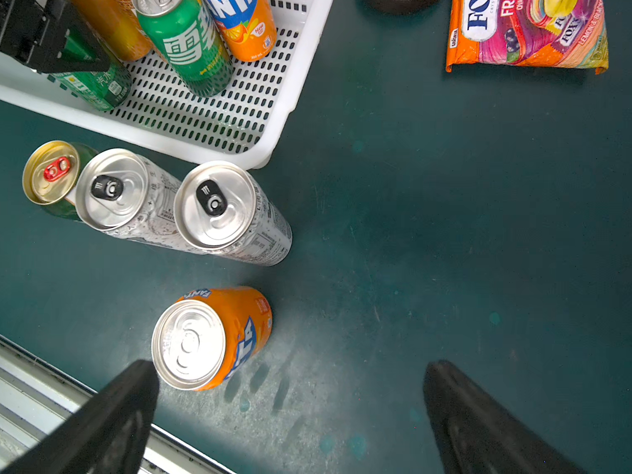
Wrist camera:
Operator: In a straight line, is the basket located at column 228, row 126 within 20 inches of where the gripper's fingertips are? Write 1 for yes and 0 for no.
Robot: 1
Operator: Which way should the gripper move sideways to line up with the green can located at column 178, row 26, left or right?
Robot: left
Operator: gripper right or left of the orange can located at column 214, row 327?
Robot: right
Operator: Moving 6 inches along the pointing direction, do the gripper's fingertips undershoot the orange can located at column 214, row 327? Write 1 for yes and 0 for no.
Robot: 0
Operator: Hey, in this wrist-cam shot, is the orange can located at column 214, row 327 down or up from the basket located at column 228, row 126?
Robot: down
